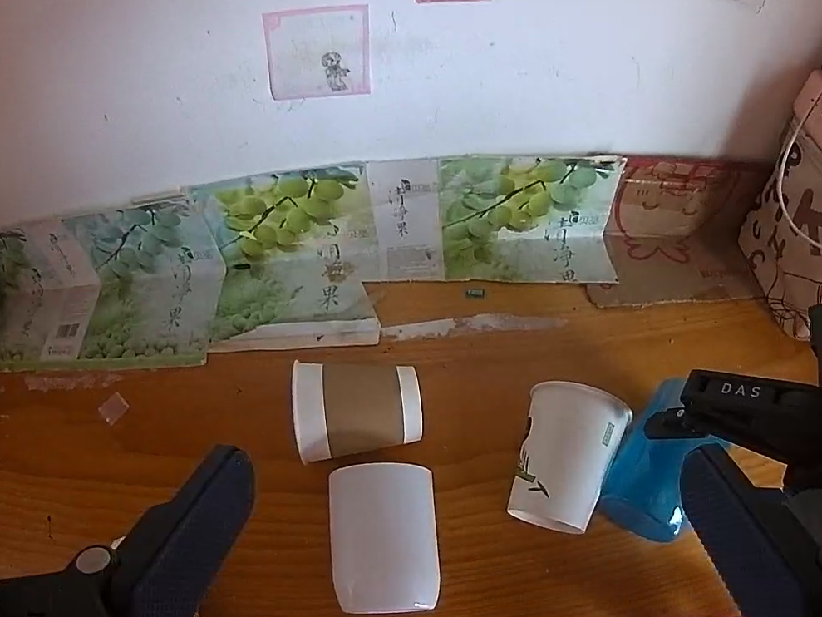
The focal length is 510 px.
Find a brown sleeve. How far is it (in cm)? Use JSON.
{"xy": [356, 410], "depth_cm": 30.8}
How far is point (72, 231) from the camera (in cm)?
37.9
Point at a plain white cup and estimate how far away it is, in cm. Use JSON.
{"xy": [383, 537], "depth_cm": 26.3}
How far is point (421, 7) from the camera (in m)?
0.287
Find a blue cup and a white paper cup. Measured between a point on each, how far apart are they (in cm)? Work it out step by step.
Blue cup: pixel (645, 471), depth ≈ 28.7 cm
White paper cup: pixel (566, 454), depth ≈ 28.9 cm
Difference in the image plane ≈ 5.2 cm
Depth difference = 28.9 - 28.7 = 0.2 cm
Total distance = √(difference in the image plane² + depth difference²) = √(5.2² + 0.2²) = 5.2 cm
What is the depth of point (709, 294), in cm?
43.4
